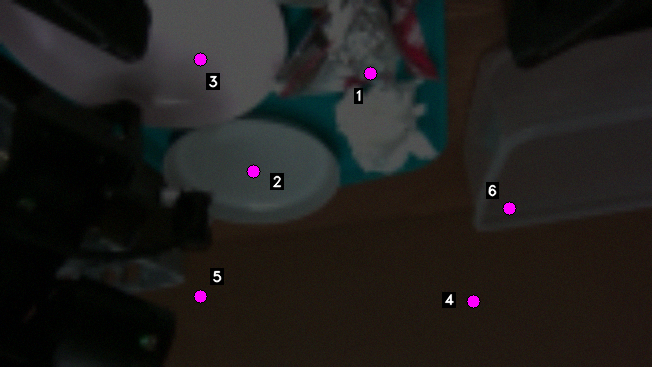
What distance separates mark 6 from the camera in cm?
About 40.7 cm.
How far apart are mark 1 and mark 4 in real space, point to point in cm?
About 40.3 cm.
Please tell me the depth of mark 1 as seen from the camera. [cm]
About 29.7 cm.
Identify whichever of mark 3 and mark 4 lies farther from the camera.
Mark 4.
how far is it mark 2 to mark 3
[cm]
About 17.3 cm.
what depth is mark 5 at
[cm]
About 60.5 cm.
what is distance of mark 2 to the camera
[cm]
About 44.5 cm.
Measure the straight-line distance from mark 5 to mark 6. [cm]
About 47.1 cm.
